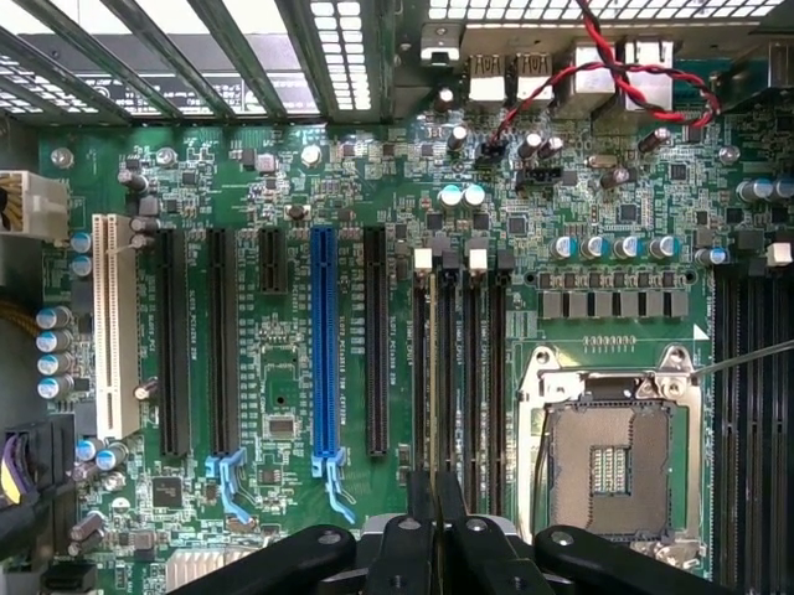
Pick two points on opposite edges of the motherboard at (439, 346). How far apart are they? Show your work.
Real span ≈ 27.1 cm
Endpoints: (42, 360), (713, 338)
Span in the image = √((713 − 42)² + (360 − 338)²) = 671 px
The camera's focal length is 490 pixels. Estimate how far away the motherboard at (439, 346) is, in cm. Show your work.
Depth = focal length × real span / span in the image = 490 × 27.1 / 671 = 19.8 cm
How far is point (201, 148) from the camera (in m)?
0.197
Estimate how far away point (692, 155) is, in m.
0.200
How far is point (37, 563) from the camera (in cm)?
18.1
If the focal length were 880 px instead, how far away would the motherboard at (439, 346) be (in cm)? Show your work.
Depth = focal length × real span / span in the image = 880 × 27.1 / 671 = 35.5 cm
